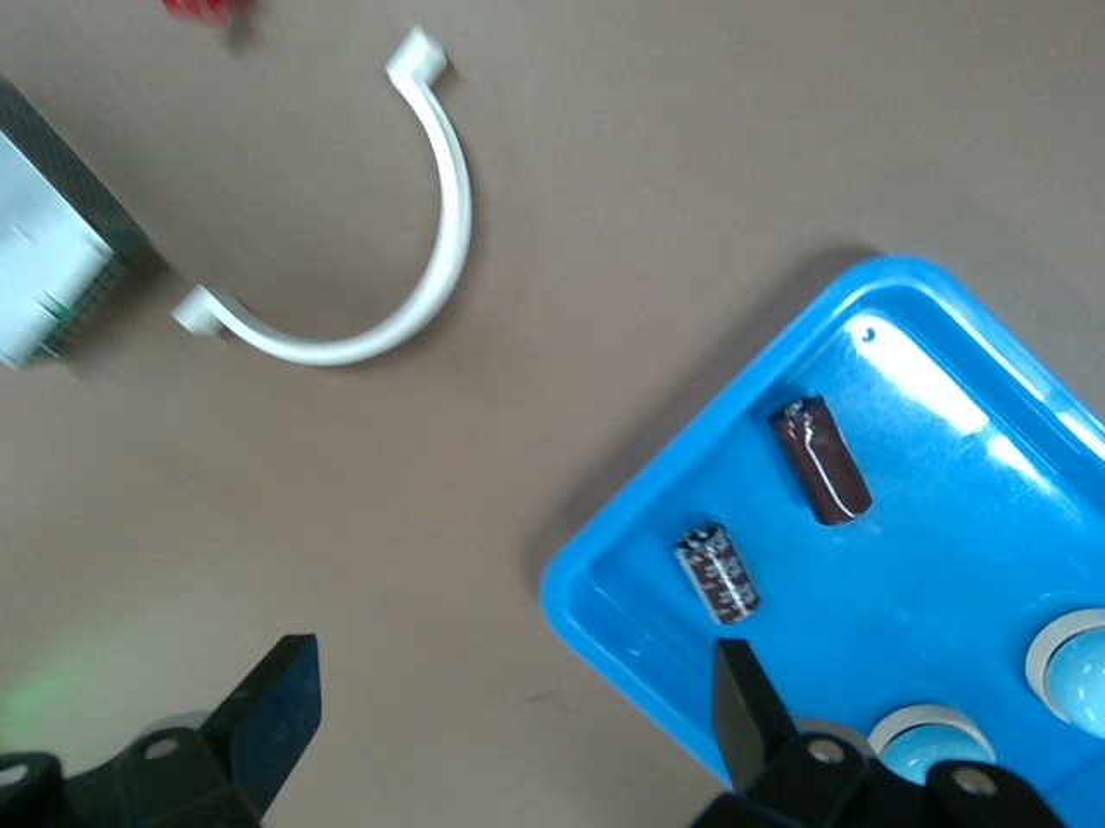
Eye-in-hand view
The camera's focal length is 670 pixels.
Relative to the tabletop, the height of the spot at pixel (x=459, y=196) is 2.3 centimetres.
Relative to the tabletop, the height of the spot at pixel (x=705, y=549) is 3.4 centimetres.
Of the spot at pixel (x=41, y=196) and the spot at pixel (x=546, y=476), the spot at pixel (x=41, y=196) is higher.
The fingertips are 21.3 centimetres off the tabletop.
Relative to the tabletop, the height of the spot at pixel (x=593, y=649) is 3.0 centimetres.
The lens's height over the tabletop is 35.5 centimetres.
